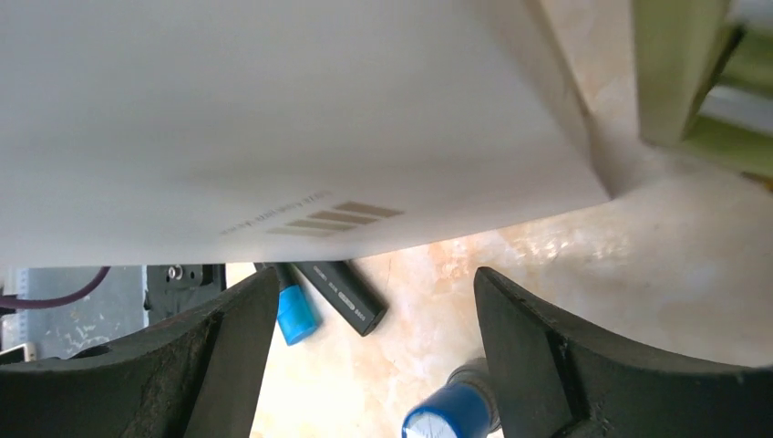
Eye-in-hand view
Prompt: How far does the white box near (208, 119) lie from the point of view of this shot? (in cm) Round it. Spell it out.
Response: six centimetres

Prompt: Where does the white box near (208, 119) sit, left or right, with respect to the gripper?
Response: left

